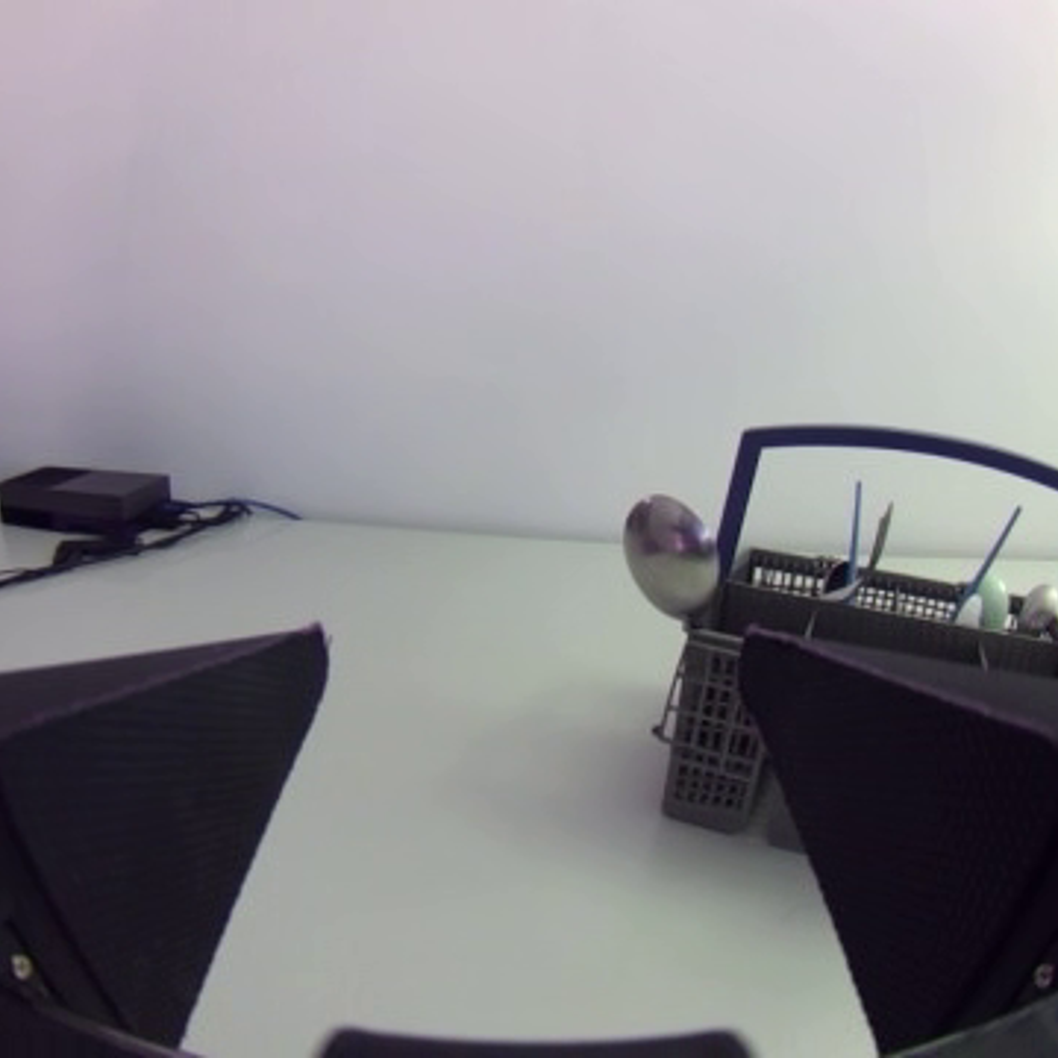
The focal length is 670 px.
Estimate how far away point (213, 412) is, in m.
0.80
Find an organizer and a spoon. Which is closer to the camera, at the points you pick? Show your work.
Organizer: pixel (924, 633), depth ≈ 28.6 cm
Spoon: pixel (668, 542), depth ≈ 32.0 cm
Depths: 28.6 < 32.0
Answer: organizer
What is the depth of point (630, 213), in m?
0.72
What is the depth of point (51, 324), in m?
0.78
